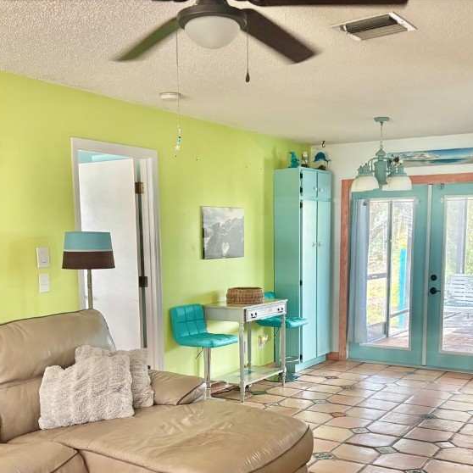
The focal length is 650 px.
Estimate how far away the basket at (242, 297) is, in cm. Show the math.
Edges: (226, 296), (264, 296)
Physical size ≈ 35.7 cm
Size in the image = 264 - 226 = 38 px
Distance from the camera = focal length * physical size / size in the image = 650 * 35.7 / 38 = 610.7 cm
